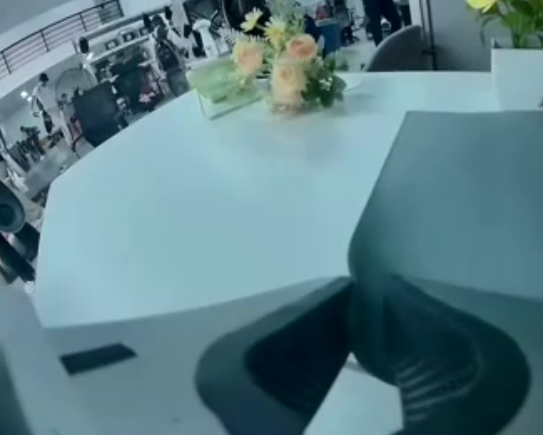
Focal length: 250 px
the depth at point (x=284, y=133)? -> 12.9 in.
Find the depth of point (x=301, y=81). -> Approximately 11.2 in.
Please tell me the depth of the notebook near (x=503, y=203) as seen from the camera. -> Approximately 4.1 in.
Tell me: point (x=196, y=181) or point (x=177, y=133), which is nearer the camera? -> Point (x=196, y=181).
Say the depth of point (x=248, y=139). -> Estimated at 14.1 in.
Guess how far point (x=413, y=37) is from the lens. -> Estimated at 17.9 in.
